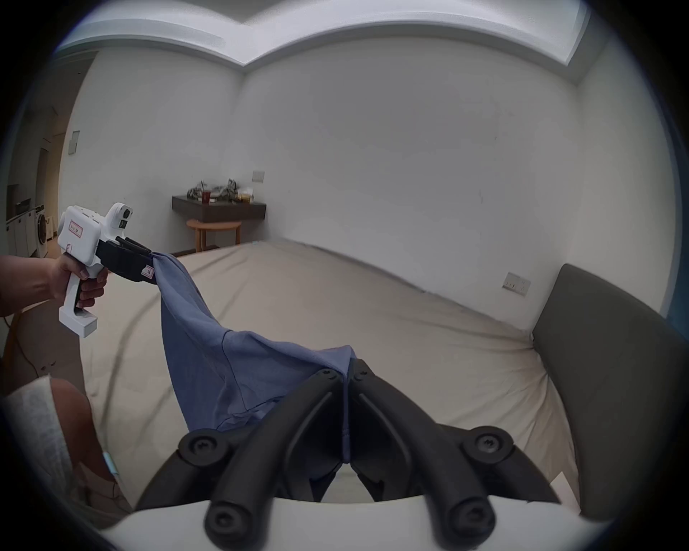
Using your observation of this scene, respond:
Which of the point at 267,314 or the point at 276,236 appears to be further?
the point at 276,236

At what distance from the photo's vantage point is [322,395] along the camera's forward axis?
7.5cm

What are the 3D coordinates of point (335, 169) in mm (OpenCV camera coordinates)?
(-58, -740, 1308)

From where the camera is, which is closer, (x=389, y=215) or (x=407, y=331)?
(x=407, y=331)

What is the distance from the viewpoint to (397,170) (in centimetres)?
112.2

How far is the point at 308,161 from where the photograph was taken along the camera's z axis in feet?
4.558

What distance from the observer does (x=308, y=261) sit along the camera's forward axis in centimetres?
123.8

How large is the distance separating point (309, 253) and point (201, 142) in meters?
1.842

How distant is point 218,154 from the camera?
1.770 metres

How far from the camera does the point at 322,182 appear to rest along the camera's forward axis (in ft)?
4.529

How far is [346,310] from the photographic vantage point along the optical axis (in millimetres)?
812

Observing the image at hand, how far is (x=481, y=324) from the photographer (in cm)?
91.6

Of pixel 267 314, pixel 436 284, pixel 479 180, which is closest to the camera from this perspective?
pixel 267 314

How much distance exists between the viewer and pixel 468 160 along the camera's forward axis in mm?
904

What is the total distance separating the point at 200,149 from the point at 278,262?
1795 millimetres

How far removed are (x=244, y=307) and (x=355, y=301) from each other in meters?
0.464

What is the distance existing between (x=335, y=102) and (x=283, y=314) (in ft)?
4.924

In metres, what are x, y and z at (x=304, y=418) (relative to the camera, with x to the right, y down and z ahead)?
(-0.014, 0.051, 0.061)

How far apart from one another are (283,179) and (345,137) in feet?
2.048

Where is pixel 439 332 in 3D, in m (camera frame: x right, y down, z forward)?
(0.404, 0.240, 0.784)

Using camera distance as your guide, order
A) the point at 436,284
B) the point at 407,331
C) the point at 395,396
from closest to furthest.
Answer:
the point at 395,396 → the point at 407,331 → the point at 436,284

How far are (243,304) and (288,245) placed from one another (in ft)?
2.808

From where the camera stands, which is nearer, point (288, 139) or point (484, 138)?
point (484, 138)
